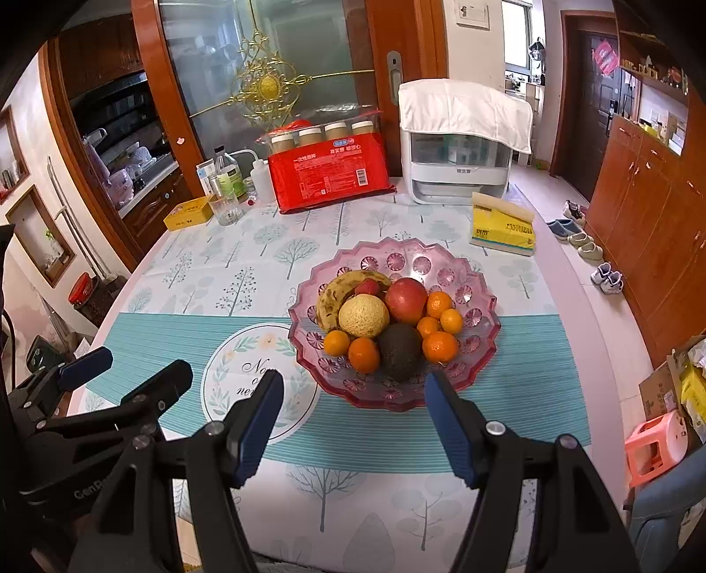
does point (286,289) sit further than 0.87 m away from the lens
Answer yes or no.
no
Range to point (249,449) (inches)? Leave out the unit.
3
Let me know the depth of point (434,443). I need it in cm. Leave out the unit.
29
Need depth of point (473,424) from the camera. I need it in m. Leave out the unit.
0.08
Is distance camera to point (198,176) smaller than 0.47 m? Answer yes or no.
no
